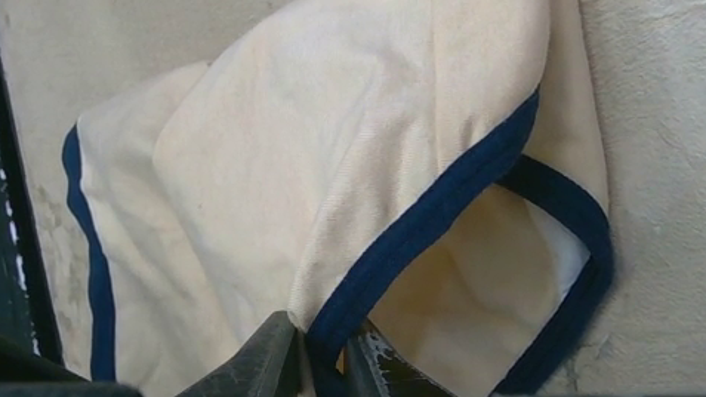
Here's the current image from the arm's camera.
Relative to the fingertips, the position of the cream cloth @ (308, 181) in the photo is higher.
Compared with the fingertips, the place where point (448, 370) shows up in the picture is lower.
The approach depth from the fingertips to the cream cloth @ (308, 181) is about 25 mm.
